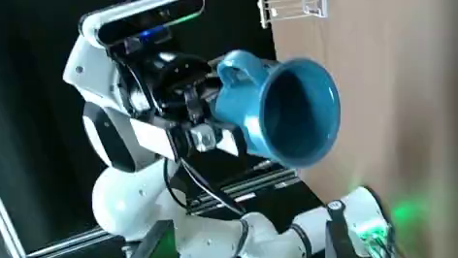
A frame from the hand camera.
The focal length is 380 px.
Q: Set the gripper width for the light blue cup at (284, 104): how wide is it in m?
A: 0.067 m
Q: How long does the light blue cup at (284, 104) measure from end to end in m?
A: 0.099 m
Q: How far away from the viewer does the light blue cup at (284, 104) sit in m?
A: 0.311 m
